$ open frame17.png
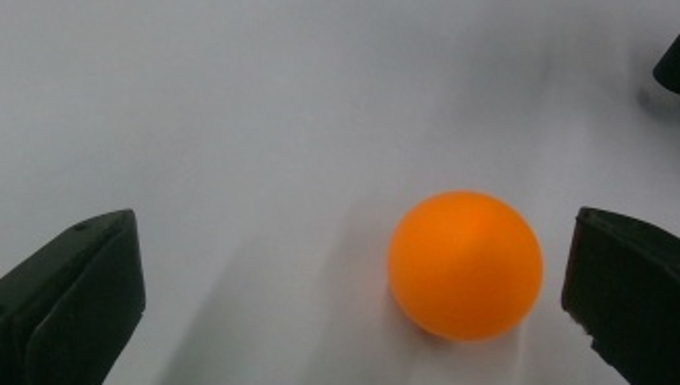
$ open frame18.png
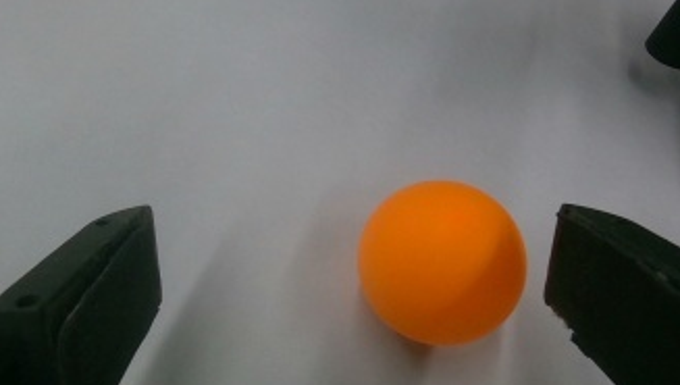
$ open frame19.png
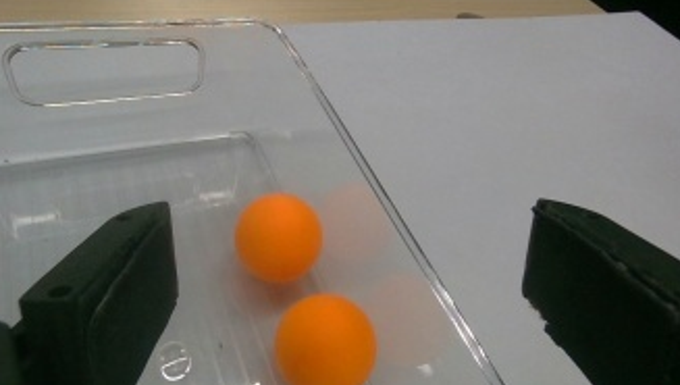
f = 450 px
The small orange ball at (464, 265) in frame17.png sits 11.1cm from the camera.
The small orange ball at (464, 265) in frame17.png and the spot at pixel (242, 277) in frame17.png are 6.5cm apart.
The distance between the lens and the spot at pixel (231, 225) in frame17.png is 14.6cm.
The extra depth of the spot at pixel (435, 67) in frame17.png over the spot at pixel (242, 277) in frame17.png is 8.7cm.
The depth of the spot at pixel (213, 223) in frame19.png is 23.0cm.
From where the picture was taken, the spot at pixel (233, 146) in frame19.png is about 26.8cm away.
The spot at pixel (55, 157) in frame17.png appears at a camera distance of 14.9cm.
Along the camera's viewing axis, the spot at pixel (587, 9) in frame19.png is 62.6cm out.
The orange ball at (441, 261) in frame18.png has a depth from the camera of 10.0cm.
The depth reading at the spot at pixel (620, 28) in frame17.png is 28.2cm.
